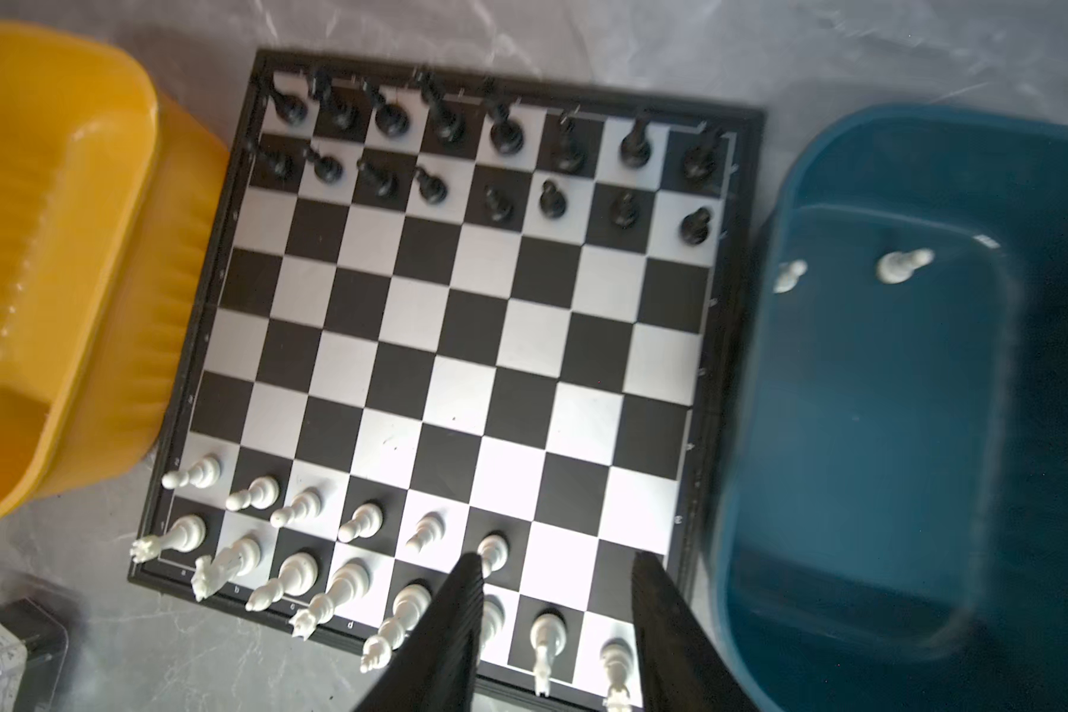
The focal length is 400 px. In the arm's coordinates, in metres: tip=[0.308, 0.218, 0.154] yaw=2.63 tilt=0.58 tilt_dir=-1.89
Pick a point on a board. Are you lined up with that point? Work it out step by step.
Board: pixel (464, 366)
Where the gripper would land: (580, 470)
Error right in the image ≈ -0.065 m
Error up in the image ≈ 0.052 m
Image right, in the arm's axes = (cos(yaw), sin(yaw)) = (cos(2.63), sin(2.63)) = (-0.872, 0.490)
Image up, in the arm's axes = (-sin(yaw), cos(yaw)) = (-0.490, -0.872)
Move = error right × image right + error up × image up = -0.065 × (-0.872, 0.490) + 0.052 × (-0.490, -0.872) = (0.031, -0.077) m
New position = tip + move = (0.308, 0.218) + (0.031, -0.077) = (0.339, 0.141) m
Length of the move = √(0.031² + (-0.077)²) = 0.083 m
Lined up (within 0.02 m)? 0.083 ≥ 0.02, so no
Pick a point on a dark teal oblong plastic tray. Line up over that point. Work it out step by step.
Dark teal oblong plastic tray: pixel (923, 552)
Where the gripper would land: (580, 470)
Error right in the image ≈ 0.179 m
Error up in the image ≈ -0.041 m
Image right, in the arm's axes = (cos(yaw), sin(yaw)) = (cos(2.63), sin(2.63)) = (-0.872, 0.490)
Image up, in the arm's axes = (-sin(yaw), cos(yaw)) = (-0.490, -0.872)
Move = error right × image right + error up × image up = 0.179 × (-0.872, 0.490) + (-0.041) × (-0.490, -0.872) = (-0.136, 0.123) m
New position = tip + move = (0.308, 0.218) + (-0.136, 0.123) = (0.172, 0.341) m
Length of the move = √((-0.136)² + 0.123²) = 0.183 m
Lined up before moving (within 0.02 m)? 0.183 ≥ 0.02, so no
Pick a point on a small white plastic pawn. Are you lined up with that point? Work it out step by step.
Small white plastic pawn: pixel (899, 263)
Where the gripper would land: (580, 470)
Error right in the image ≈ 0.171 m
Error up in the image ≈ 0.102 m
Image right, in the arm's axes = (cos(yaw), sin(yaw)) = (cos(2.63), sin(2.63)) = (-0.872, 0.490)
Image up, in the arm's axes = (-sin(yaw), cos(yaw)) = (-0.490, -0.872)
Move = error right × image right + error up × image up = 0.171 × (-0.872, 0.490) + 0.102 × (-0.490, -0.872) = (-0.199, -0.005) m
New position = tip + move = (0.308, 0.218) + (-0.199, -0.005) = (0.109, 0.213) m
Length of the move = √((-0.199)² + (-0.005)²) = 0.199 m
Lined up (within 0.02 m)? 0.199 ≥ 0.02, so no
